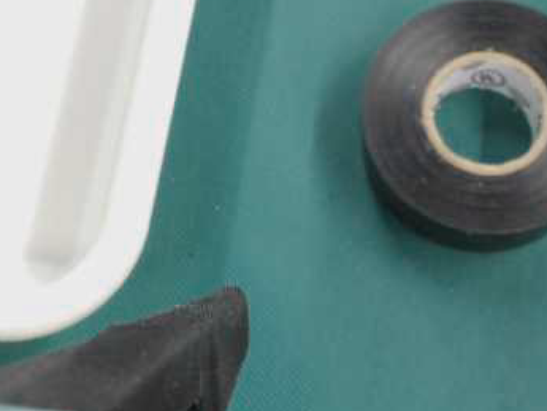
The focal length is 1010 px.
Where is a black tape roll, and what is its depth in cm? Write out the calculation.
Location: (503, 48)
Edges: (487, 0), (487, 248)
Apparent size = 248 - 0 = 248 px
Real size ≈ 7.1 cm
Distance from the camera = focal length * real size / apparent size = 1010 * 7.1 / 248 = 28.9 cm
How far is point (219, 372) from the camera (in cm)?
15.4
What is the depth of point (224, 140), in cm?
29.0
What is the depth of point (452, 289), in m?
0.283
